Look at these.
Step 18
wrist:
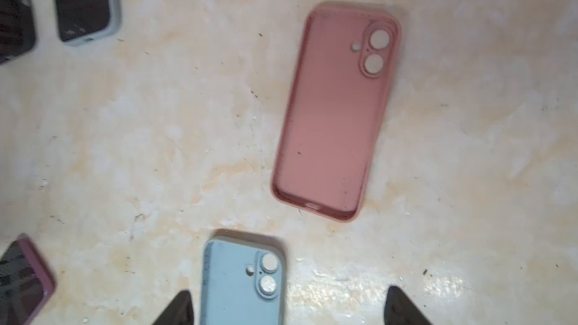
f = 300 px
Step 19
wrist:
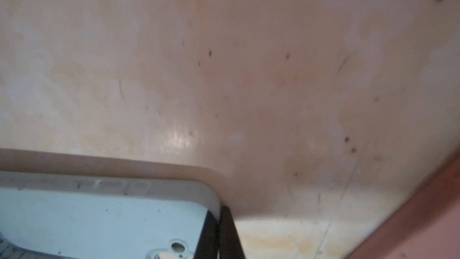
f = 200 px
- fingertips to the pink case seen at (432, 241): 9cm
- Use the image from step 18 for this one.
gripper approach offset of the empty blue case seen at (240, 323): 10cm
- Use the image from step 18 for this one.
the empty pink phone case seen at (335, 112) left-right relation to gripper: right
